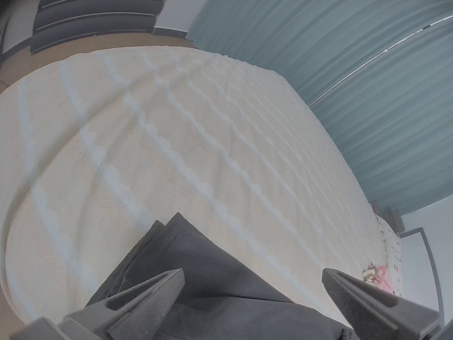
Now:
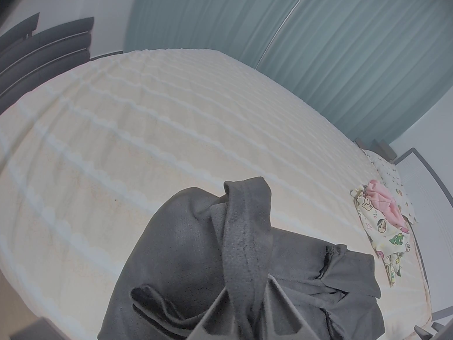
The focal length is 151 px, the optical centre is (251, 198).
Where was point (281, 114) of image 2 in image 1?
[332, 181]
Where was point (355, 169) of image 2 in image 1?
[370, 243]
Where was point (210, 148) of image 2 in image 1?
[292, 238]
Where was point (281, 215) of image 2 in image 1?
[324, 305]
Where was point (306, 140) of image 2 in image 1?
[345, 216]
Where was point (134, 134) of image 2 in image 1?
[233, 210]
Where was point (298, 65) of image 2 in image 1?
[349, 118]
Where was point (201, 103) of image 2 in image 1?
[284, 167]
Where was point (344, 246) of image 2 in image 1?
[352, 331]
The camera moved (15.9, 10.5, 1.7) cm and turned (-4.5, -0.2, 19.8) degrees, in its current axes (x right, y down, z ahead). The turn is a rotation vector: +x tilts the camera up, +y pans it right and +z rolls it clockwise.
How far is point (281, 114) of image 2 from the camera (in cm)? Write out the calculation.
In image 1: (332, 181)
Lens distortion: too large to triangulate
Depth by eye: about 52.3 cm
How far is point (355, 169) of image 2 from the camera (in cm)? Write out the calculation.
In image 1: (370, 243)
Lens distortion: too large to triangulate
Depth by eye: about 66.4 cm
